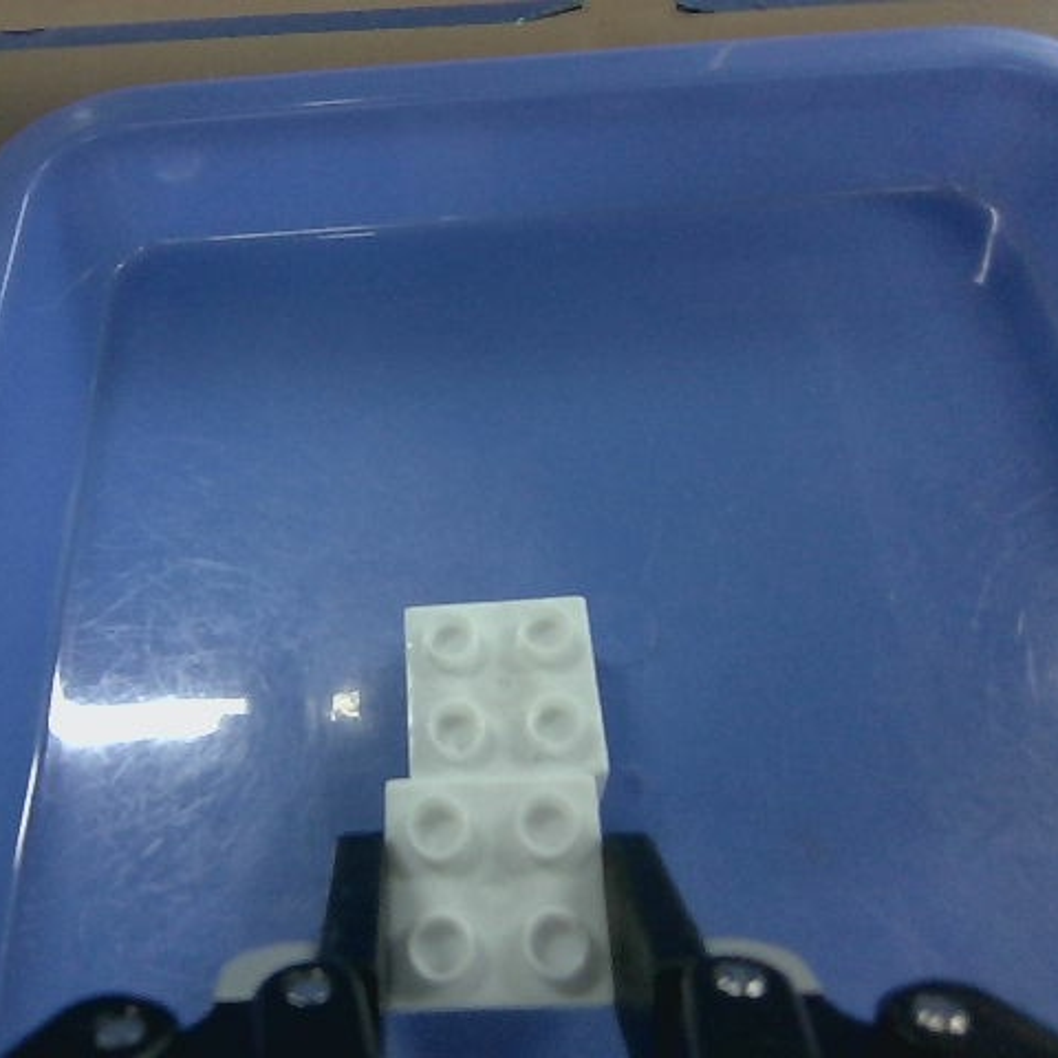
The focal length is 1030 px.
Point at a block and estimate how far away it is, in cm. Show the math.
Location: (494, 891)
Edge pixels: (490, 778), (496, 1005)
Apparent size = √((496 − 490)² + (1005 − 778)²) = 227 px
Real size ≈ 3.1 cm
Distance from the camera = focal length × real size / apparent size = 1030 × 3.1 / 227 = 14.1 cm
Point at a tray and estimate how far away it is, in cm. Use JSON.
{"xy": [719, 342], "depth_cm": 23.3}
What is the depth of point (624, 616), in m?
0.199
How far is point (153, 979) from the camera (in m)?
0.170
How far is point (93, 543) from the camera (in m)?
0.216
